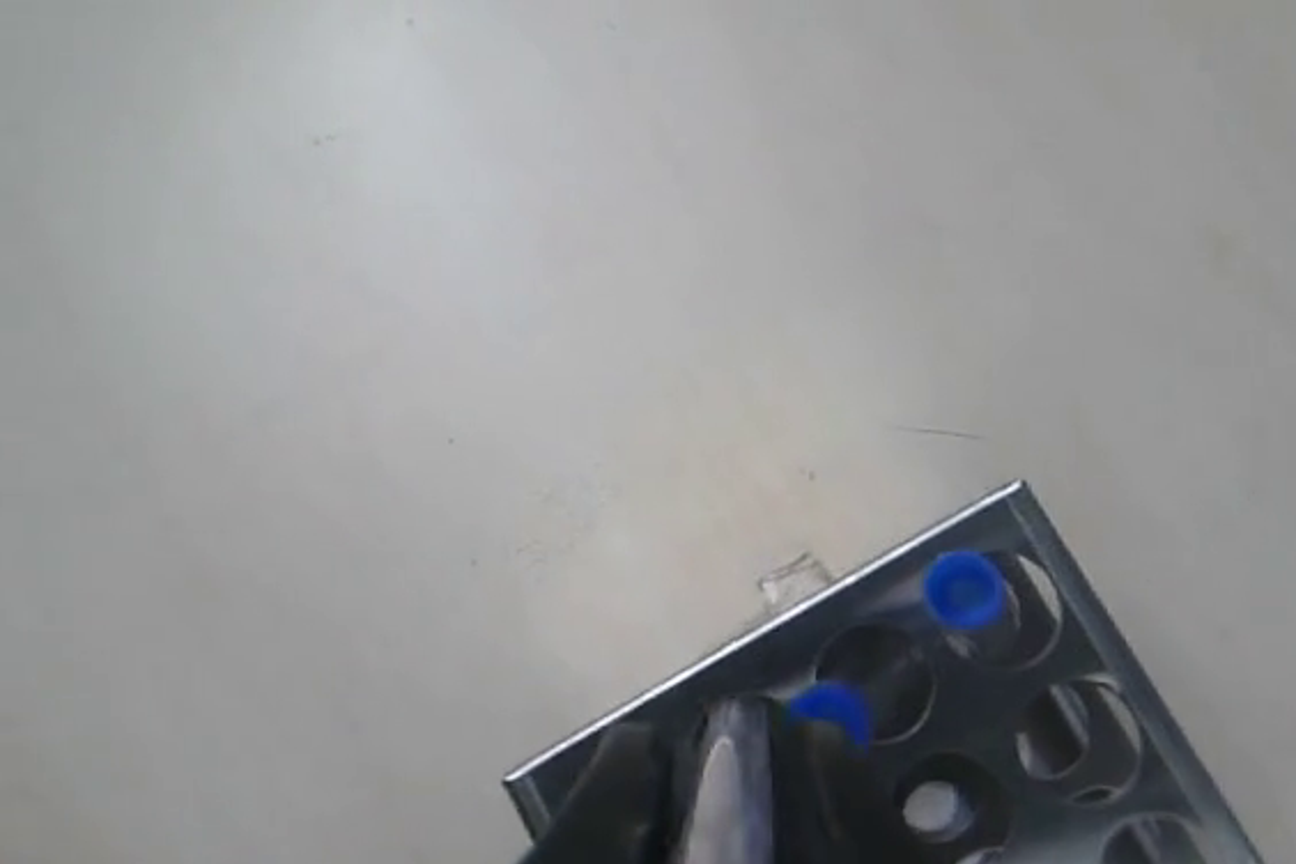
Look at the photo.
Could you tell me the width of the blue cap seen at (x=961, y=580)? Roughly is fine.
1 centimetre

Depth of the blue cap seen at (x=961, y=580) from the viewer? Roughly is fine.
17 centimetres

